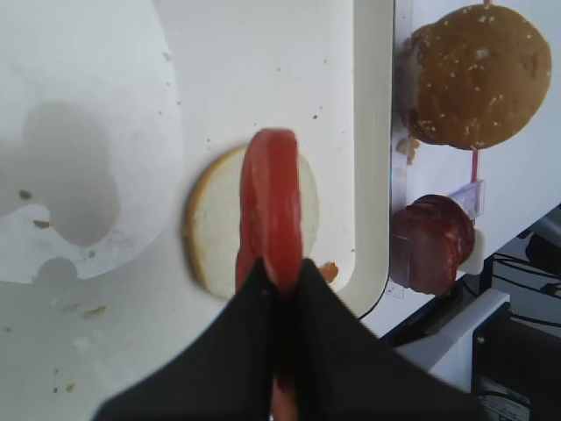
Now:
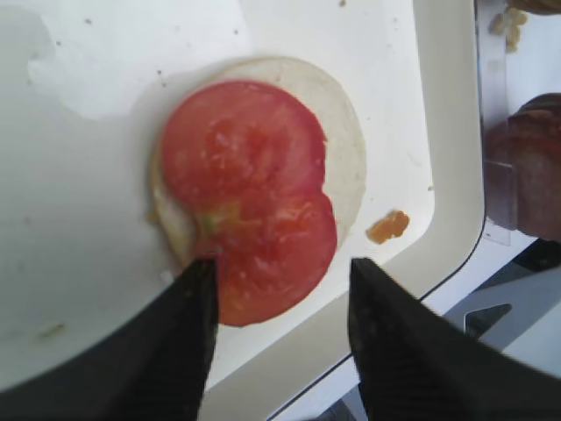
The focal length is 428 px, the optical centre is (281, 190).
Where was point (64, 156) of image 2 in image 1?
[140, 184]
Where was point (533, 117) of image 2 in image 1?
[421, 208]
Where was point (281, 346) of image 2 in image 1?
hidden
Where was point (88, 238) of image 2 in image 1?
[138, 243]
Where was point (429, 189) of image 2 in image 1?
[352, 250]
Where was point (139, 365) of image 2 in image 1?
on the gripper
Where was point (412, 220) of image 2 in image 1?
[340, 271]
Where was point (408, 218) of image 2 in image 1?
[337, 269]
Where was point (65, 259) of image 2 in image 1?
[120, 256]
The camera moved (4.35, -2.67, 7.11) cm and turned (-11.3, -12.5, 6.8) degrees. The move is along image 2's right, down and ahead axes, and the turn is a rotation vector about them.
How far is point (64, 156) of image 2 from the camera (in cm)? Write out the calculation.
Same point in image 1: (140, 184)
Lens distortion: small
Corrected for the turn = (140, 184) rotated by (11.3, 12.5, -6.8) degrees = (232, 111)
Shift in x = 232 - 64 = 168 px
Pixels from centre = 232 - 281 = -49 px
Depth = (focal length · move right - pixels from centre · move ahead) / shift = (428 · 4.35 - (-49) · 7.11) / 168 = (1861.8 - (-348.39)) / 168 = 2210.19 / 168 = 13.2 cm
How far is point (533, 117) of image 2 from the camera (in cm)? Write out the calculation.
Same point in image 1: (421, 208)
Lens distortion: small
Corrected for the turn = (421, 208) rotated by (11.3, 12.5, -6.8) degrees = (534, 95)
Shift in y = 95 - 117 = -22 px
Pixels from centre = 95 - 190 = -95 px
Depth = (focal length · move down - pixels from centre · move ahead) / shift = (428 · (-2.67) - (-95) · 7.11) / (-22) = (-1142.76 - (-675.45)) / (-22) = -467.31 / (-22) = 21.2 cm
